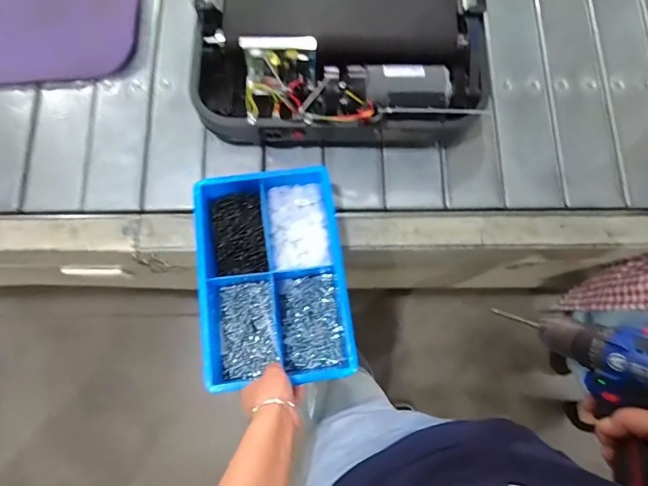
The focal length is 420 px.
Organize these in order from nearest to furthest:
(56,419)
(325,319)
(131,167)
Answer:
(325,319) < (131,167) < (56,419)

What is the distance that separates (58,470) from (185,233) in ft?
3.418

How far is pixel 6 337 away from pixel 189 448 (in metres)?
0.646

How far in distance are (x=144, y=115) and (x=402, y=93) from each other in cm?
44.2

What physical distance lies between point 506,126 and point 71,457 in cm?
144.2

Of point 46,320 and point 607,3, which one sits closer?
point 607,3

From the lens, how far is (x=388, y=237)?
2.243 feet

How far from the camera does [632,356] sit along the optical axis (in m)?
0.385

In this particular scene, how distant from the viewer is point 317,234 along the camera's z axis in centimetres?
64.0

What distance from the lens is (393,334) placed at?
1352 mm

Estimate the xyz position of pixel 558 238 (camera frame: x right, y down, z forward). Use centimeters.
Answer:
(37.5, -0.7, 67.2)

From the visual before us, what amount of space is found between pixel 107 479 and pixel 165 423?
0.747ft

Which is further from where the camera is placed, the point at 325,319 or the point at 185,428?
the point at 185,428

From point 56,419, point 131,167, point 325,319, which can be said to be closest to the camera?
point 325,319

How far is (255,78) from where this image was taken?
688 millimetres

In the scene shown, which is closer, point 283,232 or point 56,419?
point 283,232

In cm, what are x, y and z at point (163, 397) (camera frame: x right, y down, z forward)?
(-48.1, 46.4, 126.3)

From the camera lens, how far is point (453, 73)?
0.638 m

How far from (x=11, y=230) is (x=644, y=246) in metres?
1.029

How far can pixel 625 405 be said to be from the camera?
392 mm

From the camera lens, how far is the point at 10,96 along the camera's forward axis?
0.734 meters

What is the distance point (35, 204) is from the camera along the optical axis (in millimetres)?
694

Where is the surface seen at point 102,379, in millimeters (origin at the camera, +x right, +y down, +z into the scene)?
(-663, 409, 1256)
